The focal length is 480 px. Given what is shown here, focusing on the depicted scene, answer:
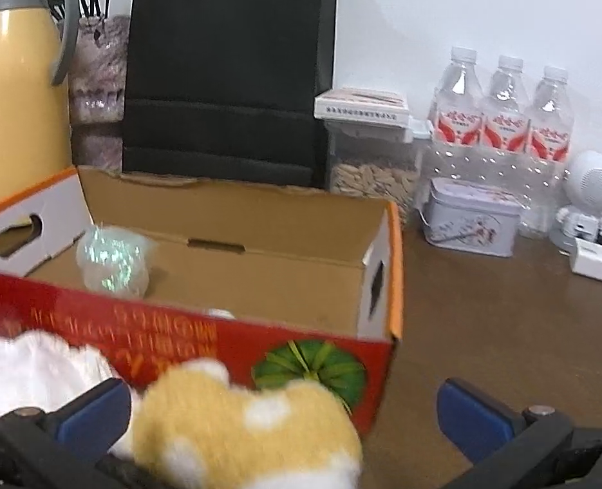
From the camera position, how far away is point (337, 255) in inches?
17.95

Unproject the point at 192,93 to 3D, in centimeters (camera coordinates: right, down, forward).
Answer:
(-13.2, -18.5, 55.9)

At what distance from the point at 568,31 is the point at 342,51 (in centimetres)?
31.4

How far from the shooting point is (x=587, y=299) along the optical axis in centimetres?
43.6

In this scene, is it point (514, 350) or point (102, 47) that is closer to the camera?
point (514, 350)

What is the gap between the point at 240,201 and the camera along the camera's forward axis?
45.3 centimetres

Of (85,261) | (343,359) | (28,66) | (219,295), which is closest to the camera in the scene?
(343,359)

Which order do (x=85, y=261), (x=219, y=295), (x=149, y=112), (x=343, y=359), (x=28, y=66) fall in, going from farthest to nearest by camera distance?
1. (x=149, y=112)
2. (x=28, y=66)
3. (x=219, y=295)
4. (x=85, y=261)
5. (x=343, y=359)

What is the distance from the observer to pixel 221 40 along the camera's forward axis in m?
0.528

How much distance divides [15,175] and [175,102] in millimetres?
216

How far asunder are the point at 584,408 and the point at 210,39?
534 millimetres

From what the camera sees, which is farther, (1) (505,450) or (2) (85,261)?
(2) (85,261)

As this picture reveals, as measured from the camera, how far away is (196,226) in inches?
18.58

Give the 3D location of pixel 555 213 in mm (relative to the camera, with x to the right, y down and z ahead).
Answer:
(346, -45, 587)

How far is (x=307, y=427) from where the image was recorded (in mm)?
187

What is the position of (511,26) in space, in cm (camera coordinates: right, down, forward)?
(27.8, -28.8, 54.4)

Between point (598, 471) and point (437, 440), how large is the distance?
213 mm

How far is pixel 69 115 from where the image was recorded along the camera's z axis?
521 millimetres

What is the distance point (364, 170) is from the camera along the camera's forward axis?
537 mm

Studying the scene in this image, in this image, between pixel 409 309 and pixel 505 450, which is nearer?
pixel 505 450

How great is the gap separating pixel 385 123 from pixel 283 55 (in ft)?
0.467

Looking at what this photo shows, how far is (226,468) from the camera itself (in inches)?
7.02

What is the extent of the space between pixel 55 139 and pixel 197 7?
0.230m
